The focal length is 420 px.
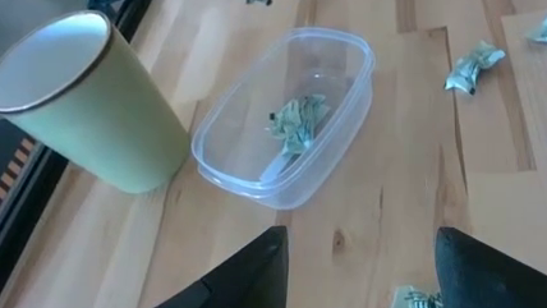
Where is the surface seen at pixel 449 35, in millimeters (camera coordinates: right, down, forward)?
(148, -101, 337)

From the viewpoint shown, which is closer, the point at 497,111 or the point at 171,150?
the point at 497,111

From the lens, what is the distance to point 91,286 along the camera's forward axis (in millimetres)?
321

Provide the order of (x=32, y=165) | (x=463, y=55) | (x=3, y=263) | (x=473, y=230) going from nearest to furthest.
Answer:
(x=473, y=230) → (x=463, y=55) → (x=3, y=263) → (x=32, y=165)

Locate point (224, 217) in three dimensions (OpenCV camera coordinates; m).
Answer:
(-0.036, 0.048, 0.313)

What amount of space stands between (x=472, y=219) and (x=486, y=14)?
0.639 ft

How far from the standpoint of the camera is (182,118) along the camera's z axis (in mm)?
400

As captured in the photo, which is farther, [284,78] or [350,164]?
[284,78]

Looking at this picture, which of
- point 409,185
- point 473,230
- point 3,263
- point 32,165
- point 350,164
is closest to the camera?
point 473,230

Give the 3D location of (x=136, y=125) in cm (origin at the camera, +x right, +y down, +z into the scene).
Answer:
(-9.8, -2.0, 31.3)

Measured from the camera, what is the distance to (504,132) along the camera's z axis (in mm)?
265

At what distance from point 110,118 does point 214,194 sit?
3.59 inches

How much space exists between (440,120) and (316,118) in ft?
0.310

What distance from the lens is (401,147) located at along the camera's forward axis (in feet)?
0.948

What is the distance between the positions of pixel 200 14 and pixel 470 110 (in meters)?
0.339

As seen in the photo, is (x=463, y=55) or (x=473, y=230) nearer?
(x=473, y=230)

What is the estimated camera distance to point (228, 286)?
7.2 centimetres

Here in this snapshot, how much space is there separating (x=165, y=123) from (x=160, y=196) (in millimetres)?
60

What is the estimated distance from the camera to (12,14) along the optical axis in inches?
118.17

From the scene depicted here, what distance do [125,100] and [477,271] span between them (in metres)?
0.271

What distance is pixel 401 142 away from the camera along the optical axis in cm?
29.2

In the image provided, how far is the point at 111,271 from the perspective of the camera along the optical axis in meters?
0.322

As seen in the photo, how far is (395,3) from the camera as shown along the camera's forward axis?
0.388 m
